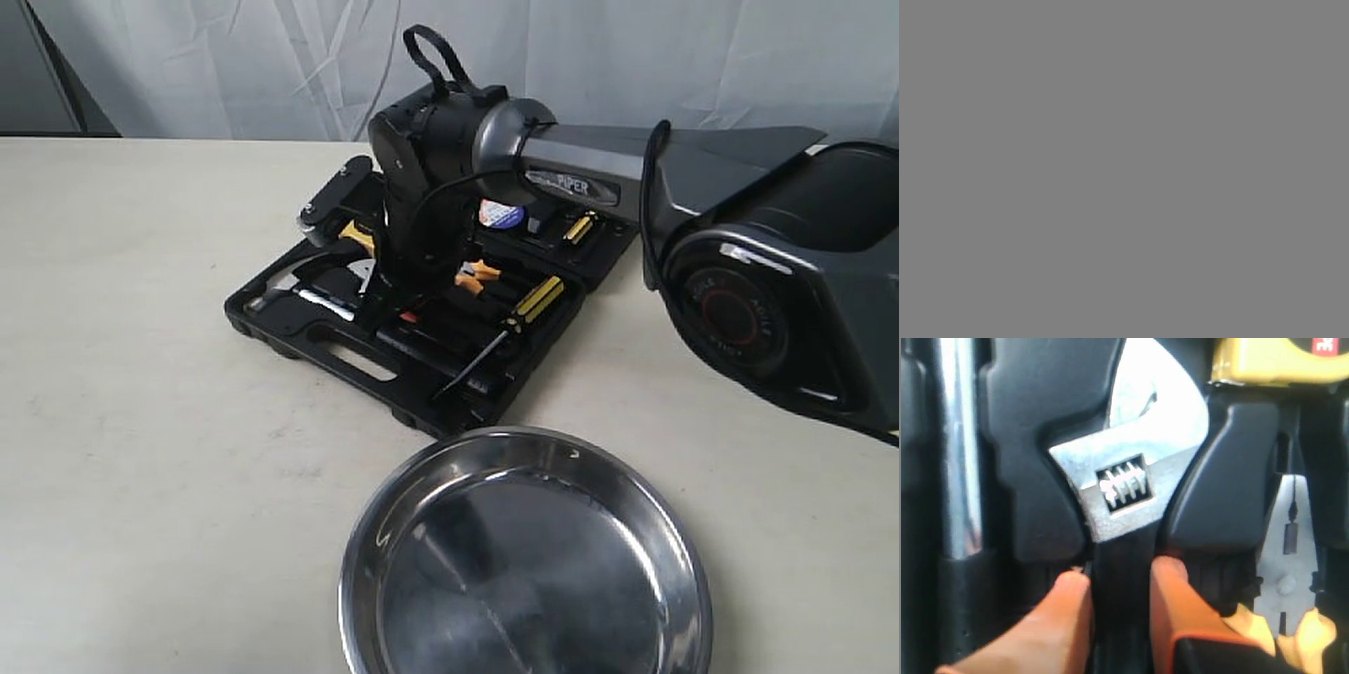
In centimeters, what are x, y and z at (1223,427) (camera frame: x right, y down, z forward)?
(2.9, -1.9, 10.3)

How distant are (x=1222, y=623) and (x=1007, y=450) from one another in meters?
0.069

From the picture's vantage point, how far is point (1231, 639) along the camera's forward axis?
72 mm

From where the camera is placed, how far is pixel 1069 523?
99 millimetres

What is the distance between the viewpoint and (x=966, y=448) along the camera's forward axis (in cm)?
9.3

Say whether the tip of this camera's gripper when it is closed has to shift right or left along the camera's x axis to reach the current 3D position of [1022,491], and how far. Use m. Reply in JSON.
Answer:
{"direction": "left", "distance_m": 0.027}

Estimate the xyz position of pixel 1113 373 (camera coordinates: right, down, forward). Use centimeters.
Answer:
(-0.3, -3.2, 9.4)

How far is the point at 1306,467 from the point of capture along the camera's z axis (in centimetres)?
11.5

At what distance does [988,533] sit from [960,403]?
0.118 ft

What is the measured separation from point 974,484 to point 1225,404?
0.076 meters

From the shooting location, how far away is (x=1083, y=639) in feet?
0.313

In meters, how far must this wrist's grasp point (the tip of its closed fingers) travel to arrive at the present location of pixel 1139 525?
0.026

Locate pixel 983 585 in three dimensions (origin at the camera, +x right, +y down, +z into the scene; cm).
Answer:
(-4.0, 2.7, 9.8)

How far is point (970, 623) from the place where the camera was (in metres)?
0.098

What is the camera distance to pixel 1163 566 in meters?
0.108

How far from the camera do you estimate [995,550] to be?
3.95 inches

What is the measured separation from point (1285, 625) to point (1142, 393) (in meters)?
0.091

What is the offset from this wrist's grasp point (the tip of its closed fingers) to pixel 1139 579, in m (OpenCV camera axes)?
(0.005, -0.004, -0.012)

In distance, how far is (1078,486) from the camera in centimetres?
9.8

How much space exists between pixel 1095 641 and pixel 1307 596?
0.073 metres

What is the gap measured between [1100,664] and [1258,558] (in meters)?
0.062
